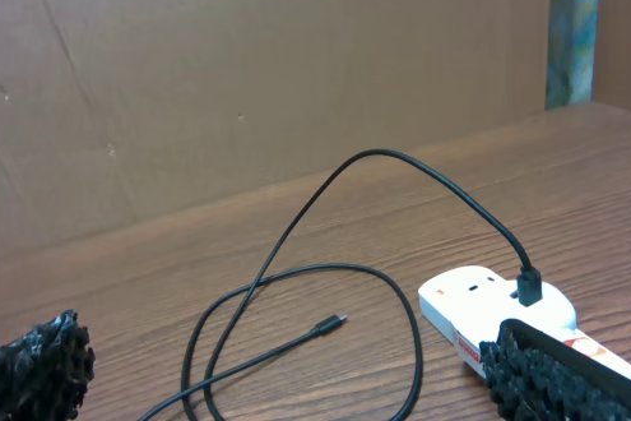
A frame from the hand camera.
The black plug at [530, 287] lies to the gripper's right.
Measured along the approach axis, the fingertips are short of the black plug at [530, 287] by 132 mm.
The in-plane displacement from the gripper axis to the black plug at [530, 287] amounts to 143 mm to the right and 87 mm down.
